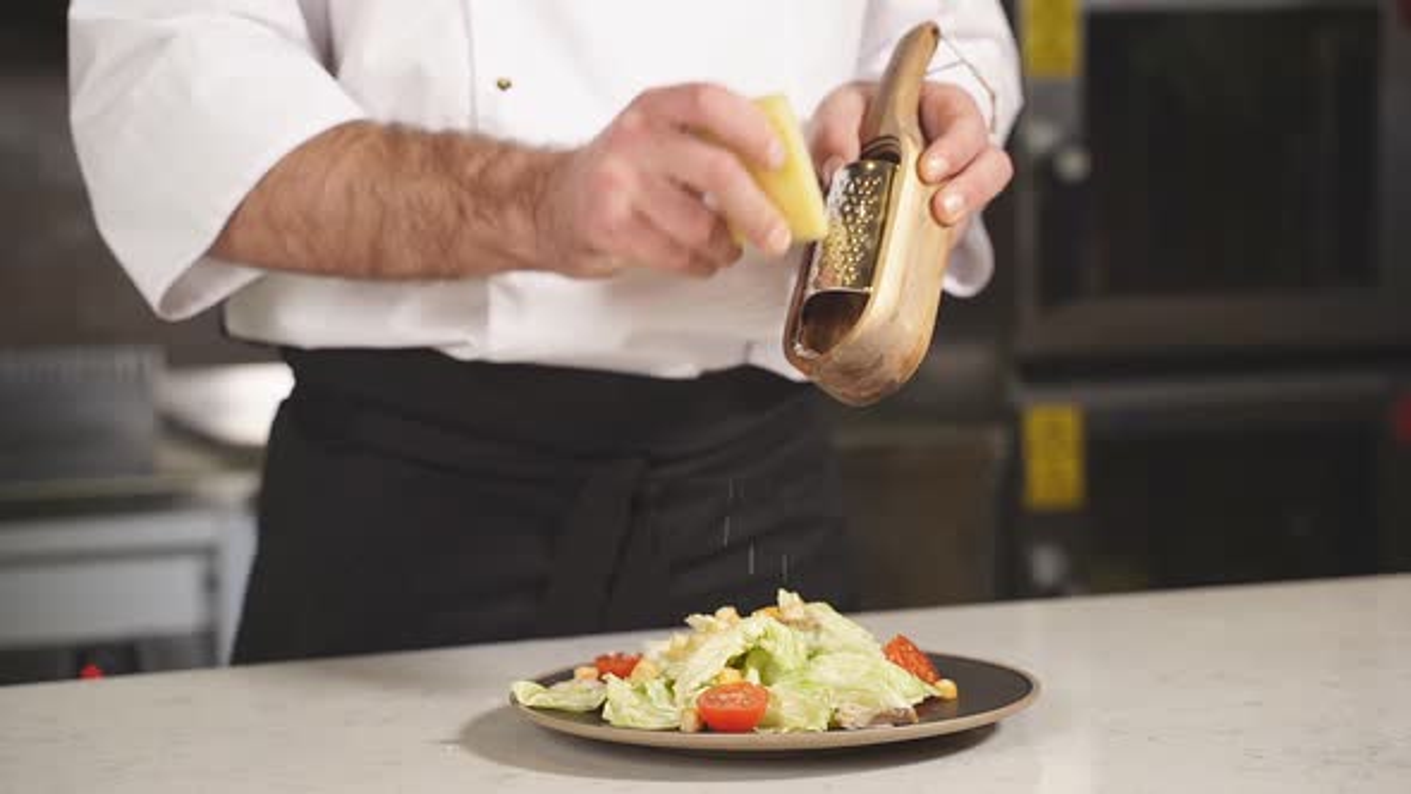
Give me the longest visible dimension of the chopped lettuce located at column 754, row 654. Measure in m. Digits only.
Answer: 0.2
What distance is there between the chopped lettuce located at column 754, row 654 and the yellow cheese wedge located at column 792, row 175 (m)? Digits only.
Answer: 0.3
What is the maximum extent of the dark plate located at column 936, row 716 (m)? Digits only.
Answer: 0.3
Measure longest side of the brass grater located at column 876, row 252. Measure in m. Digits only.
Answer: 0.2
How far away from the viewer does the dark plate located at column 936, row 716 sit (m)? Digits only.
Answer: 1.6
